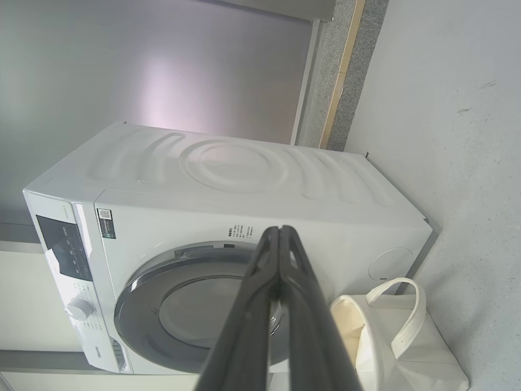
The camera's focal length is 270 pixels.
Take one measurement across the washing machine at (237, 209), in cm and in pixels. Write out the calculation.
Real size ≈ 86.7 cm
Endpoints: (60, 293), (354, 154)
Size in the image = √((354 − 60)² + (293 − 154)²) = 325 px
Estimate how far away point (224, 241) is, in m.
0.533
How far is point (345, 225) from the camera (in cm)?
55.0
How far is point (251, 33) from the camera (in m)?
1.139
